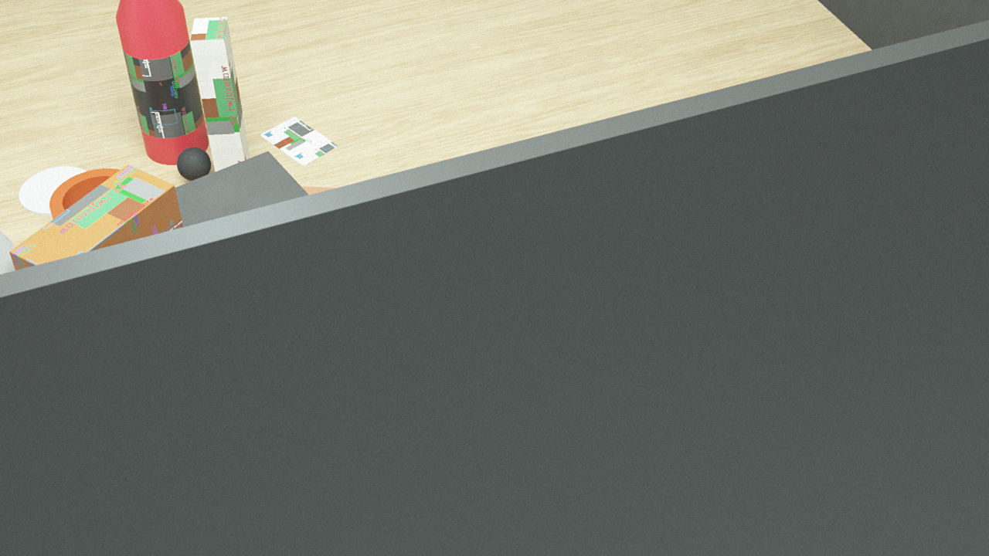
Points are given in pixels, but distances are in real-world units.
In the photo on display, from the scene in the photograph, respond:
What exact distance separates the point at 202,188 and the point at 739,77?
2.331 ft

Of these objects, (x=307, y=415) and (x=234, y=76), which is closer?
(x=307, y=415)

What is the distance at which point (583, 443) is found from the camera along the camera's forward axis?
3.603ft

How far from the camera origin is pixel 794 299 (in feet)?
3.557

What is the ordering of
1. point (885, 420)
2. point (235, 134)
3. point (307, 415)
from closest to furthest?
point (307, 415) → point (885, 420) → point (235, 134)

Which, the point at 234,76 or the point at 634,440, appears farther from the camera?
the point at 234,76

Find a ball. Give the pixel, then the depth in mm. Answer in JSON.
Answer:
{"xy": [193, 163], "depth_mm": 1623}

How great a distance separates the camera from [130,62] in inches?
62.50

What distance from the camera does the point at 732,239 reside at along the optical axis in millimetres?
1011

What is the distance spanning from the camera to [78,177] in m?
1.581

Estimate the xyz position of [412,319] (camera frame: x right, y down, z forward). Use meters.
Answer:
(-0.055, 0.028, 0.937)

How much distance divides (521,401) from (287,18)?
1029mm

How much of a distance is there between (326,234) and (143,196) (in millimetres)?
491

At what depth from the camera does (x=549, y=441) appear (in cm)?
107.9

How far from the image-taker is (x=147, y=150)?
1676 millimetres

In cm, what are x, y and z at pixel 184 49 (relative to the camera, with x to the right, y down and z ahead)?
(-35.2, -25.9, 159.1)

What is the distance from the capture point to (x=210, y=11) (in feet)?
6.319

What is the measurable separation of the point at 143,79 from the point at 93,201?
1.117 ft
